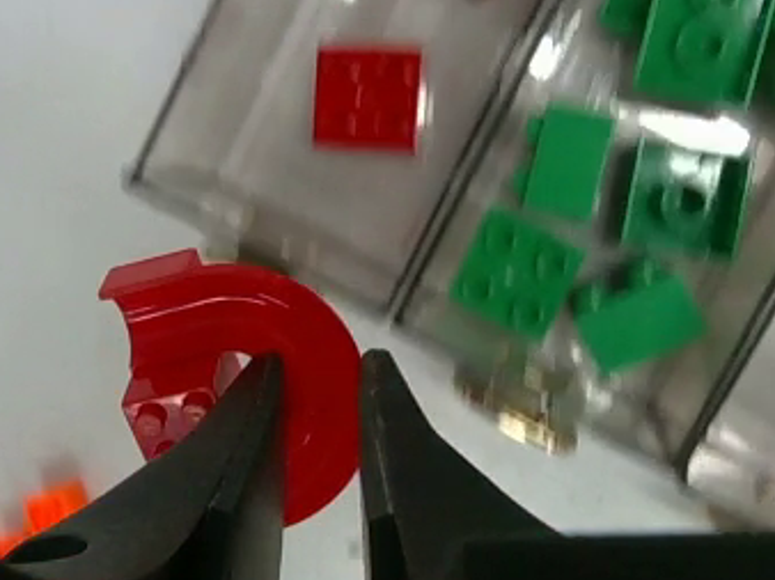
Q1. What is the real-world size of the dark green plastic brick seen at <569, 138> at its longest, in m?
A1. around 0.030 m

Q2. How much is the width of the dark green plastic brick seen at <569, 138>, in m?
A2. About 0.019 m, judging by the image.

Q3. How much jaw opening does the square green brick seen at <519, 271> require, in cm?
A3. Somewhere near 3.1 cm.

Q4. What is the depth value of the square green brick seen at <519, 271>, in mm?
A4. It's 262 mm away.

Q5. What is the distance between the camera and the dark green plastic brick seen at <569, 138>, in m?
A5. It's 0.247 m away.

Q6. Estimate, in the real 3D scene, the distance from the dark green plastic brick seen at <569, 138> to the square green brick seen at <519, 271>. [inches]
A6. The distance is about 1.6 in.

